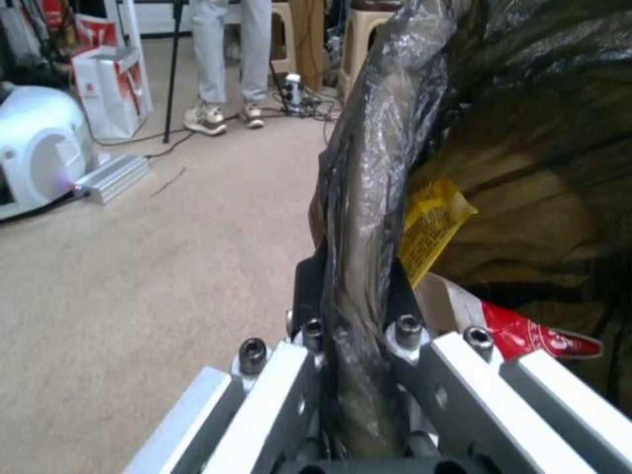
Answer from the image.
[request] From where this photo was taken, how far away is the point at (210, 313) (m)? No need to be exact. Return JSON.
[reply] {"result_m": 0.77}
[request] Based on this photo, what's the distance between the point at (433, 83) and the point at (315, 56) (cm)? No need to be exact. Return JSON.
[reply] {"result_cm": 209}
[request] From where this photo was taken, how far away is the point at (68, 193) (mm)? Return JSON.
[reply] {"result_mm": 1082}
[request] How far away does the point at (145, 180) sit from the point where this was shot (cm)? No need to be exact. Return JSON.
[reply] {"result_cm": 119}
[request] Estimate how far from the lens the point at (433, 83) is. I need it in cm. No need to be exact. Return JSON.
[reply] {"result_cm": 13}
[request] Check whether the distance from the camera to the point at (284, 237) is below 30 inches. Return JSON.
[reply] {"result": false}
